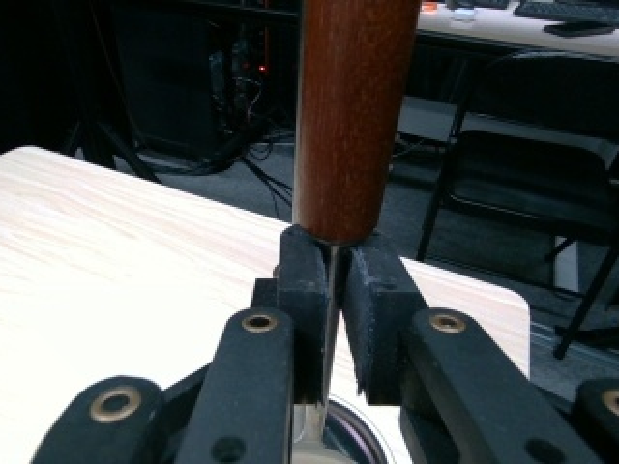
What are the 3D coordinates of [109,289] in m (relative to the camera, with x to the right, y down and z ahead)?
(-0.220, 0.063, 0.453)

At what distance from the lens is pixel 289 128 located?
2.12 m

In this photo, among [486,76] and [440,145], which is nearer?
[486,76]

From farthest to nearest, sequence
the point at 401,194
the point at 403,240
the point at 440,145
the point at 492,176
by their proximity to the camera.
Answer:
the point at 440,145, the point at 401,194, the point at 403,240, the point at 492,176

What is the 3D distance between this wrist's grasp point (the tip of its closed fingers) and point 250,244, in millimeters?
419

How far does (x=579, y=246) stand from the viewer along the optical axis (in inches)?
61.14

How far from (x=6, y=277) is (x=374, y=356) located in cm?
51.9

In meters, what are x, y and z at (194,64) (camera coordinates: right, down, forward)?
(-0.427, -0.619, 1.536)

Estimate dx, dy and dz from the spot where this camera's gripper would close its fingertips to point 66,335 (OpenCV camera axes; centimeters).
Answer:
(-24.2, 9.5, 28.9)

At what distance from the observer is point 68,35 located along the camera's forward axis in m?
1.36

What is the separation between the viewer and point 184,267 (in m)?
0.49

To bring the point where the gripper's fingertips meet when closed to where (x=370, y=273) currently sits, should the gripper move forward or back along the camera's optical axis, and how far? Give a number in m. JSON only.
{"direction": "back", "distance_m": 0.031}

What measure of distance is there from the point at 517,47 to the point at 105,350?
3.251 ft

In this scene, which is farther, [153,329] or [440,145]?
[440,145]

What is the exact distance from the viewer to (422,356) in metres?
0.07

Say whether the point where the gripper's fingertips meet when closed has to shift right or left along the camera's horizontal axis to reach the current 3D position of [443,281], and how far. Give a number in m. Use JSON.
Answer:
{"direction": "right", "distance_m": 0.150}

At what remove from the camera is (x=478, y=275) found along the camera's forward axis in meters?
1.42

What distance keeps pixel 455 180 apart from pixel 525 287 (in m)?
0.54

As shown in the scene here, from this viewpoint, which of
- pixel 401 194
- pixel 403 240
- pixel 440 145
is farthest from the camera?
pixel 440 145

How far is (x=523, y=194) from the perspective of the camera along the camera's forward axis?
1029mm

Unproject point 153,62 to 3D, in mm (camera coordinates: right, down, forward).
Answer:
(-590, -641, 1564)

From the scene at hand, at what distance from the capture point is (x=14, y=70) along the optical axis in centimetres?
126.3

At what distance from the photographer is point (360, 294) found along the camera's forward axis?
0.08 meters

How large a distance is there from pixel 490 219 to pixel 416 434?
1071 millimetres

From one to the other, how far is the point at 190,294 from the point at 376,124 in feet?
1.34

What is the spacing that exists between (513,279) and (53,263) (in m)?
1.34

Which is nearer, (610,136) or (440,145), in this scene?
(610,136)
